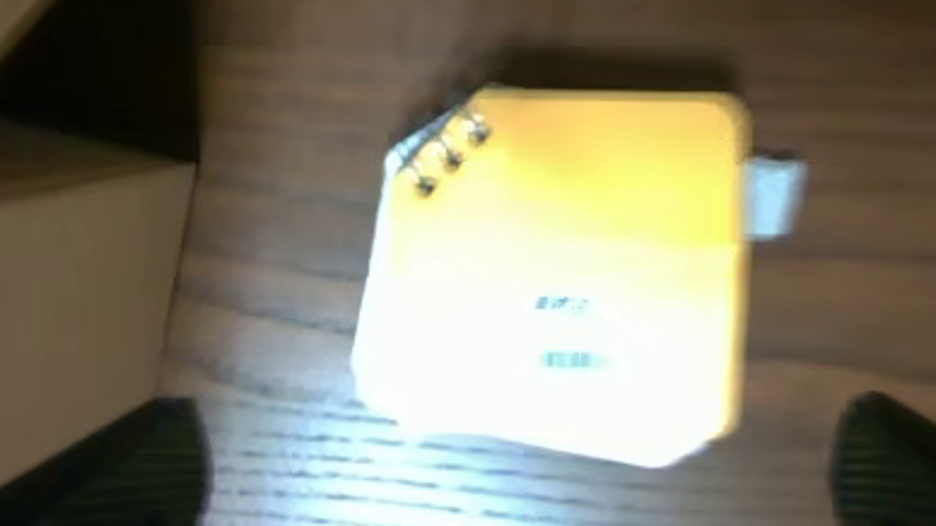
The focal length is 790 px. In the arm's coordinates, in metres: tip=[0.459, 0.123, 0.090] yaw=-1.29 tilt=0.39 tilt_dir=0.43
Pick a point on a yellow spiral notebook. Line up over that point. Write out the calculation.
Yellow spiral notebook: pixel (553, 314)
Where the gripper would land: (540, 307)
Gap right in the image ≈ 0.003 m
Gap up in the image ≈ -0.002 m
Image right, in the arm's axes = (cos(yaw), sin(yaw)) = (cos(-1.29), sin(-1.29)) = (0.277, -0.961)
Image up, in the arm's axes = (-sin(yaw), cos(yaw)) = (0.961, 0.277)
Move = gap right × image right + gap up × image up = 0.003 × (0.277, -0.961) + (-0.002) × (0.961, 0.277) = (-0.001, -0.003) m
Target = tip + move = (0.459, 0.123) + (-0.001, -0.003) = (0.458, 0.120) m
Distance to move = √((-0.001)² + (-0.003)²) = 0.003 m
Lined up before the move (within 0.02 m)? 0.003 < 0.02, so yes
